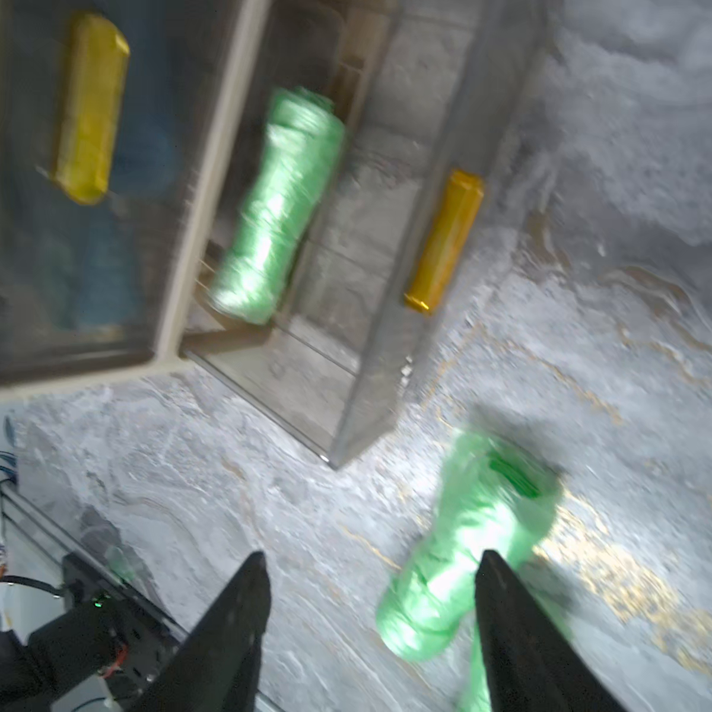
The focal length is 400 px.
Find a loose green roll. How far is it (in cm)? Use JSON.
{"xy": [470, 543], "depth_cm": 17.6}
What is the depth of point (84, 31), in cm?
11.3
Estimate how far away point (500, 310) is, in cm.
19.3
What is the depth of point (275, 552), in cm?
29.1
